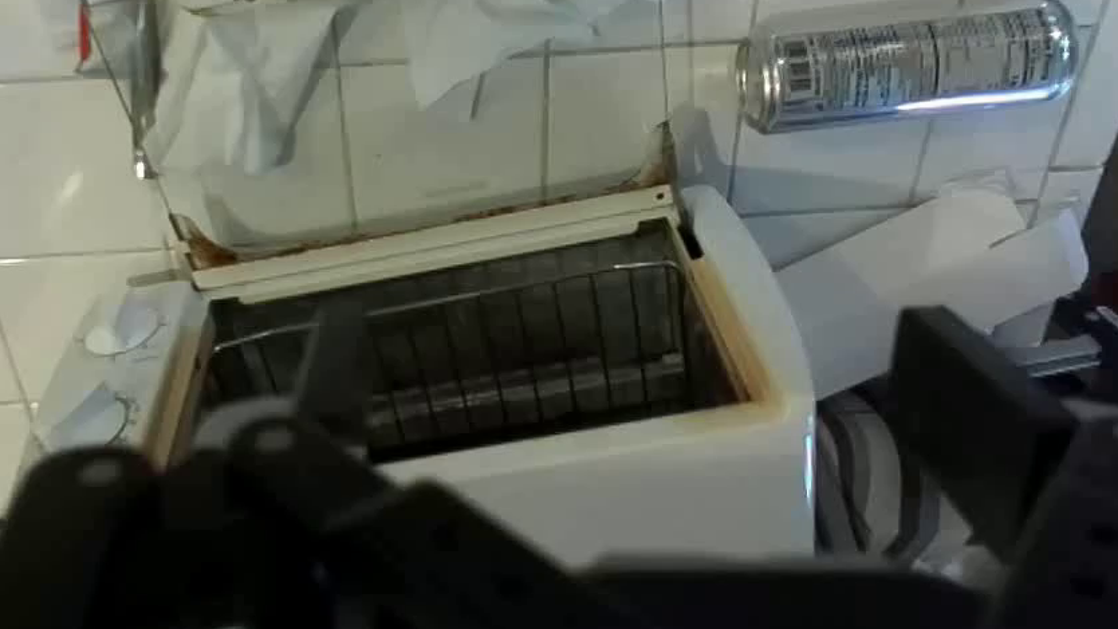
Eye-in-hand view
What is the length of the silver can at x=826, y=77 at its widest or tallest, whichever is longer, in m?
Around 0.164 metres, longest side.
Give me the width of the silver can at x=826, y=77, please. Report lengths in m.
It measures about 0.047 metres.
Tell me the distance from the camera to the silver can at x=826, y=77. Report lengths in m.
It's about 0.488 metres away.
